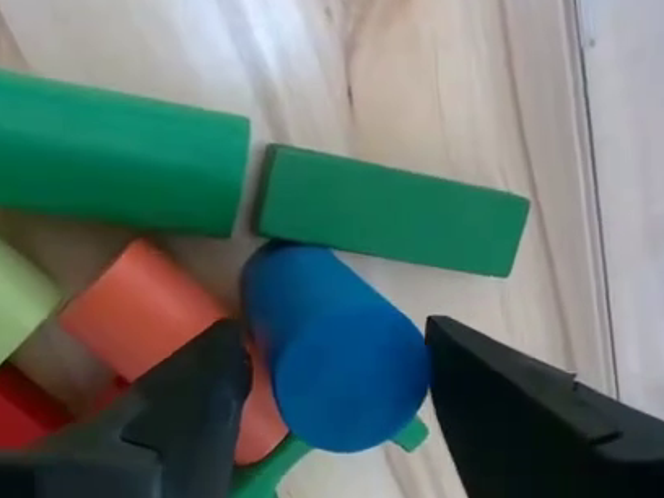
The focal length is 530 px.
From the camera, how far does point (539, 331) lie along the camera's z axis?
7.16 inches

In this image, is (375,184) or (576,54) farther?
(576,54)

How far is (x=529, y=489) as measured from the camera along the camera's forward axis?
0.228ft

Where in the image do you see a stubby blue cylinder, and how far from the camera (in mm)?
[334,350], 93 mm

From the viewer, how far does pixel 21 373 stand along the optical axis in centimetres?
13.7

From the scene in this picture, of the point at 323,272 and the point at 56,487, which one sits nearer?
the point at 56,487

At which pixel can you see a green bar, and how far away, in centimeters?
[394, 210], 14.2 centimeters

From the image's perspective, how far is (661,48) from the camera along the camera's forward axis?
0.170 m

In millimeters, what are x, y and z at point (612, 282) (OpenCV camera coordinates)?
(94, 11, 185)

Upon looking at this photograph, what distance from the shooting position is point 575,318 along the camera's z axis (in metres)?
0.185

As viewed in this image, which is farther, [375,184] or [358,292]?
[375,184]

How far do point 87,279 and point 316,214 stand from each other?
65 mm

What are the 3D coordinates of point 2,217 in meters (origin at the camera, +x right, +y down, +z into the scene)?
(-0.085, -0.008, 0.129)

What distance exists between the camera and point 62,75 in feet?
0.414

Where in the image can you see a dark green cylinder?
(95,150)

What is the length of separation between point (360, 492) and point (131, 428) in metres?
0.135

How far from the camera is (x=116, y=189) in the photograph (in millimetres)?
109

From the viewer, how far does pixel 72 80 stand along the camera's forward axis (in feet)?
0.416

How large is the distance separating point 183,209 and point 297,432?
2.09 inches

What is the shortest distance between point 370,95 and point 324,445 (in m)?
0.095
